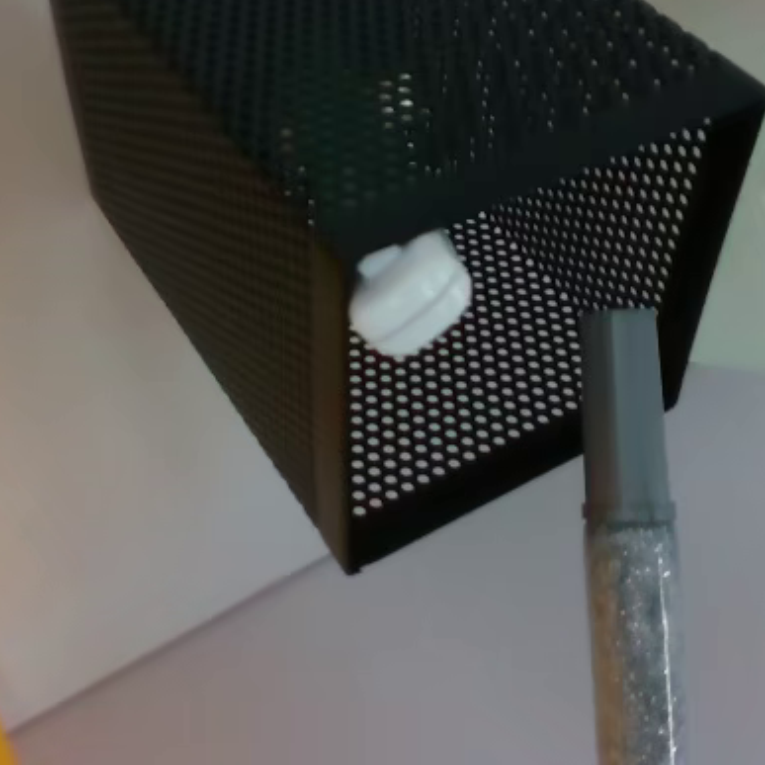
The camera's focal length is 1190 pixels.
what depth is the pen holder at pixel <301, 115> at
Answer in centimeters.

16.4 centimeters, roughly.

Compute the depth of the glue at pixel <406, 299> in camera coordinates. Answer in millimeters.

It's about 144 millimeters away.

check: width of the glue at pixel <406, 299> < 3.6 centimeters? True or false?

True.

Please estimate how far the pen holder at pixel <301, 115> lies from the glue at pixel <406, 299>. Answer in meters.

Around 0.035 meters, point to point.

